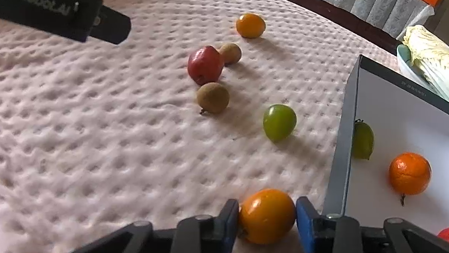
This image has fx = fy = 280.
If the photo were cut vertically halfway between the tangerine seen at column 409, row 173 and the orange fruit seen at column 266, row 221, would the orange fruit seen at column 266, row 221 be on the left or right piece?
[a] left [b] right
[a]
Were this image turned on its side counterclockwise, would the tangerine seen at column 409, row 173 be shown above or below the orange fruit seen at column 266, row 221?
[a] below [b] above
[b]
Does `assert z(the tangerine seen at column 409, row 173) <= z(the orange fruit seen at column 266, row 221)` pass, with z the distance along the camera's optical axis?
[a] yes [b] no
[b]
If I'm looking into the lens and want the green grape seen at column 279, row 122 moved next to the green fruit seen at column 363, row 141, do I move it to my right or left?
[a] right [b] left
[b]
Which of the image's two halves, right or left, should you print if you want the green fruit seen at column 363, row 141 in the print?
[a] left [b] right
[b]
